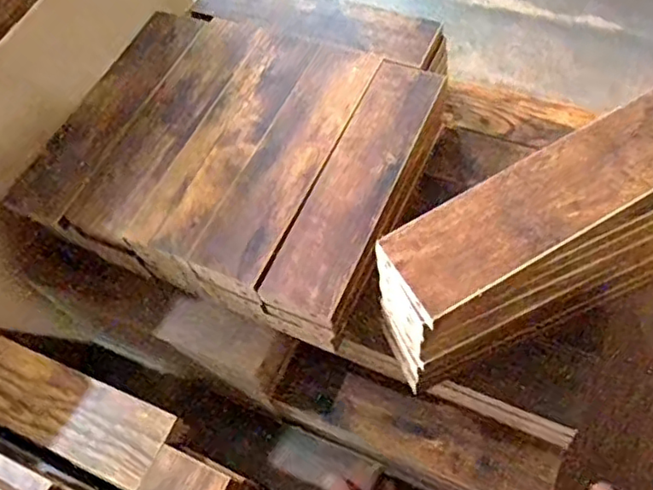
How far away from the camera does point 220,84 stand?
57.9 cm

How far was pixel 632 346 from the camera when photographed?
720mm

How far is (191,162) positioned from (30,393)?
0.23 m

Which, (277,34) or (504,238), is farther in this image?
(277,34)

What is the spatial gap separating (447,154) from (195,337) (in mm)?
290

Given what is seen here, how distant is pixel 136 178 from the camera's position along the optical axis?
0.54 meters

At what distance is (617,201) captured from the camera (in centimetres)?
36.2

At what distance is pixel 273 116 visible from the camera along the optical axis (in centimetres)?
55.4

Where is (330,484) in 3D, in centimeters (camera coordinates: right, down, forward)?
(0.4, 22.0, 56.8)

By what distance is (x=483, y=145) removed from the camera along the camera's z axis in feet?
1.95

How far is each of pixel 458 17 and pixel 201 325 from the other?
2.694 ft

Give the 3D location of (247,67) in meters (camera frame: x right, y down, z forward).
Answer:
(-0.074, -0.166, 0.584)

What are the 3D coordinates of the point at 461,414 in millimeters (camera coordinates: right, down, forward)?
(117, 147, 533)

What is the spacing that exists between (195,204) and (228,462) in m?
0.25

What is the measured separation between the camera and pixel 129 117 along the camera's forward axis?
571mm

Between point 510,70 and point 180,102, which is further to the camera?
point 510,70

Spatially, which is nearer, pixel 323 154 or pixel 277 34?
pixel 323 154

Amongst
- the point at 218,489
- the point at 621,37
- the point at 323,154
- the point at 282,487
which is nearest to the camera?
the point at 218,489

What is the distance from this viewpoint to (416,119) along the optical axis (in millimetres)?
538

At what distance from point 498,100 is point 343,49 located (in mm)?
168

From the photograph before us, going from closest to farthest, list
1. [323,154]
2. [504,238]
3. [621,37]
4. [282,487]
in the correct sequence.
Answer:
[504,238]
[323,154]
[282,487]
[621,37]

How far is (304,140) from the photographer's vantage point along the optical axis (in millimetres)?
536

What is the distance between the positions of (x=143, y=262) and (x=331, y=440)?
244 mm
